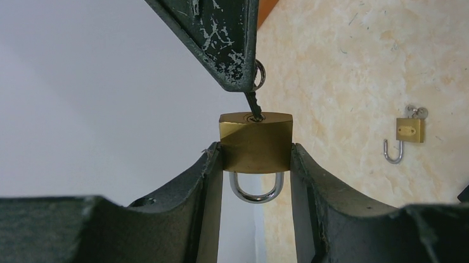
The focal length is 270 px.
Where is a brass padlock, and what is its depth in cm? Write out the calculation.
Pixel: (256, 143)
Opposite edges: (220, 143), (291, 143)
Size in pixels = 291 - 220 = 71 px
Physical size ~ 3.5 cm
Depth = focal length * physical size / size in pixels = 270 * 3.5 / 71 = 13.3 cm
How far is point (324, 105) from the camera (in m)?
0.517
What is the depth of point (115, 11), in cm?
66.5
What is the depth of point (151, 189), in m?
0.640
